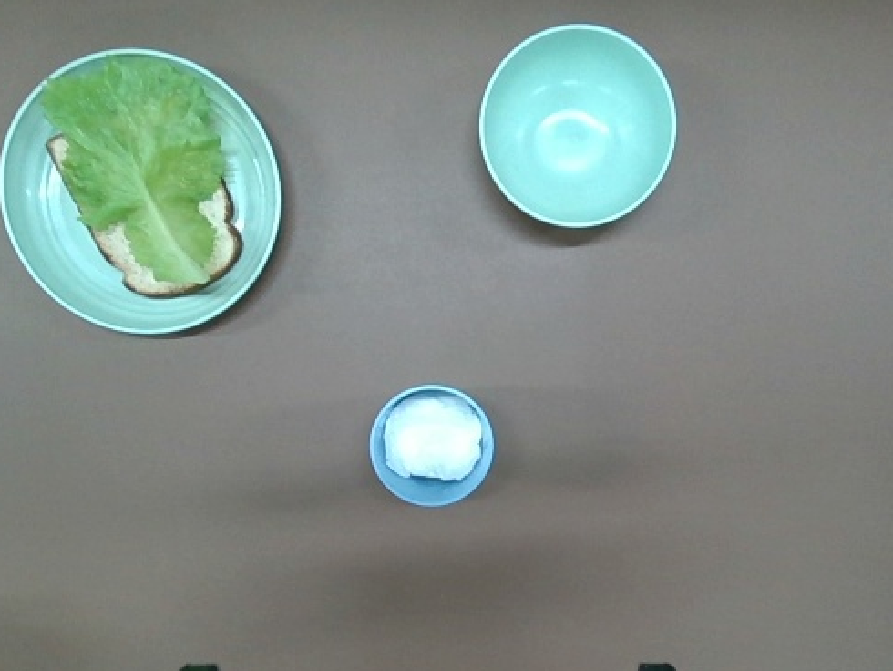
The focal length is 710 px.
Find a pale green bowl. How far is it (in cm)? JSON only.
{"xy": [576, 121], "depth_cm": 52.0}
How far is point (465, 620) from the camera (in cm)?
57.3
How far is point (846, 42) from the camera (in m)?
0.528
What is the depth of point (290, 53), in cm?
51.7
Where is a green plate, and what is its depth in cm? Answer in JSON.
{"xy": [55, 245], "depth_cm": 51.7}
